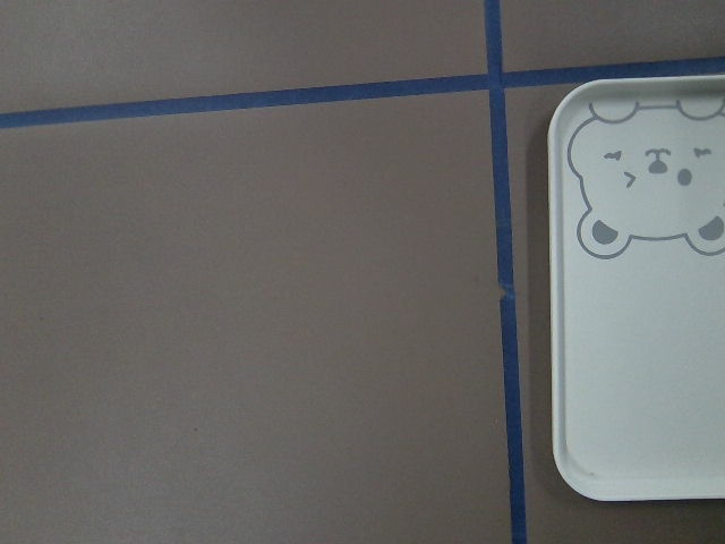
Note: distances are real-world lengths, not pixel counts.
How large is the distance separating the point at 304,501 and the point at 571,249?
246 mm

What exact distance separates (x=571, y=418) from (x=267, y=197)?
24.8 cm

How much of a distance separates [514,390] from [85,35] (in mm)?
372

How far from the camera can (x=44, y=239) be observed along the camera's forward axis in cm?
36.1

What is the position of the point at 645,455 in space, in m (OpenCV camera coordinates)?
(0.186, 0.118, 0.346)

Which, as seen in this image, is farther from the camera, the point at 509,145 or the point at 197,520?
the point at 197,520

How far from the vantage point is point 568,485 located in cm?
35.1

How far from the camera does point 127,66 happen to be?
35.1 cm

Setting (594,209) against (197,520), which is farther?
(197,520)

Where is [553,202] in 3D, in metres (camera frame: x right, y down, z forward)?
(0.121, -0.046, 0.335)

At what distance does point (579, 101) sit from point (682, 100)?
0.066 metres

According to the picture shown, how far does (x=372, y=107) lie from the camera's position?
0.345 m

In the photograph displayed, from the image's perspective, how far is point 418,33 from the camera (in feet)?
1.117

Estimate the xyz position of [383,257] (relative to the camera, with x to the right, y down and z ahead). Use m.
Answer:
(0.014, -0.011, 0.350)

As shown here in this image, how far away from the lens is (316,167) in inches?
13.72

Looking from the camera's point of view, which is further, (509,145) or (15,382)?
(15,382)

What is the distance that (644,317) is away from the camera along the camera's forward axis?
1.120 feet

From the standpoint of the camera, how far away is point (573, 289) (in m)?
0.342

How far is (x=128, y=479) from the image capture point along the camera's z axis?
36.7 centimetres

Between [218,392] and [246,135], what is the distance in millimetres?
175

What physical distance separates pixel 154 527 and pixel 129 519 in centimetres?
1.9
